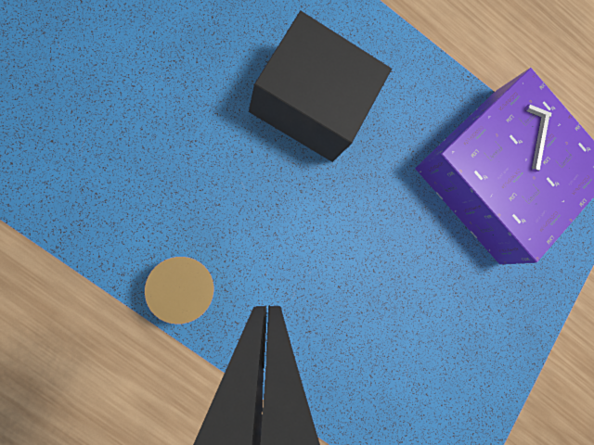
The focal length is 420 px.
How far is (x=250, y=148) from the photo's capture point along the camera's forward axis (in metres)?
0.381

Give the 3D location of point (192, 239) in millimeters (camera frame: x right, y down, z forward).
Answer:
(-89, 15, 361)

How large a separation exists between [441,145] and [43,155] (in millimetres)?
353

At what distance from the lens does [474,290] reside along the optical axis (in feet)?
1.329

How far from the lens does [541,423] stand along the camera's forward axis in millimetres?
402

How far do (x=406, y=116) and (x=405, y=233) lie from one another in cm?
11.6

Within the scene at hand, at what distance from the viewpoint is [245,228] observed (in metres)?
0.371

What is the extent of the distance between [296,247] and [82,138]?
0.204 meters

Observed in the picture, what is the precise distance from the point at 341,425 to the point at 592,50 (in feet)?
1.590

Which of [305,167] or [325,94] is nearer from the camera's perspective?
[325,94]

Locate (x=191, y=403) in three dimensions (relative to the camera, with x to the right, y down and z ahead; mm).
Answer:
(-86, 149, 345)

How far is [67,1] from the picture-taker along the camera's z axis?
0.367 metres

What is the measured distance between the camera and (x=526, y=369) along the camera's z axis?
1.328 ft

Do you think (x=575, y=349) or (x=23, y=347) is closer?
(x=23, y=347)

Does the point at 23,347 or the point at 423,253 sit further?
the point at 423,253

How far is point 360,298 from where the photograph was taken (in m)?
0.382

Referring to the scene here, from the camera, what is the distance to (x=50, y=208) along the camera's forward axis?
0.342m
